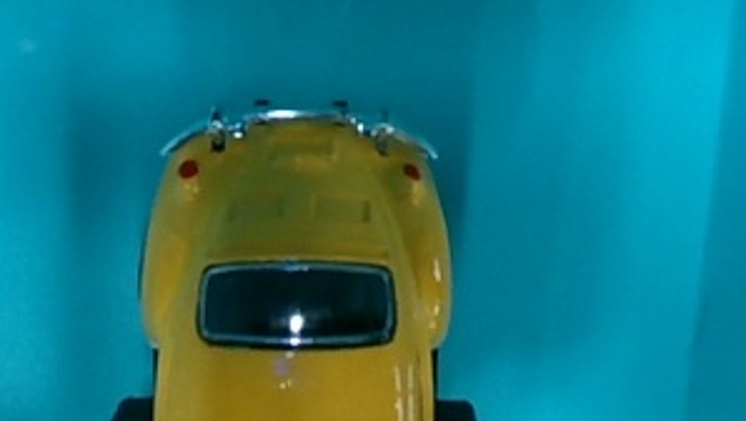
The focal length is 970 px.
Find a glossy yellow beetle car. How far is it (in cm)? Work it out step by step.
Location: (294, 259)
Edges: (156, 394), (434, 394)
Size in pixels = 434 - 156 = 278 px
True size ≈ 3.7 cm
Depth = focal length · true size / size in pixels = 970 · 3.7 / 278 = 12.9 cm
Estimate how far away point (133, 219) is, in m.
0.17
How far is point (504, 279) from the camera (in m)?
0.19
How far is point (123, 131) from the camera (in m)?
0.17
